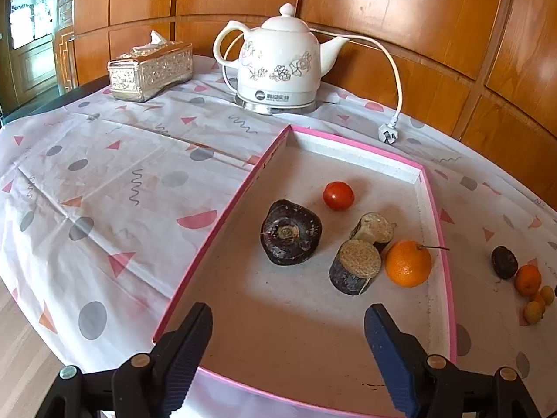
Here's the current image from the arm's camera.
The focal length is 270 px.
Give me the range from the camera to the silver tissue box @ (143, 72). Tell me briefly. Approximately 388 millimeters.
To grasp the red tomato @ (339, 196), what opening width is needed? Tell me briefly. 30 millimeters or so.
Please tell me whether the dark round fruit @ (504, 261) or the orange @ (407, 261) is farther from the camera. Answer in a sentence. It's the dark round fruit.
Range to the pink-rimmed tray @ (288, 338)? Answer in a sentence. Its depth is about 170 millimeters.
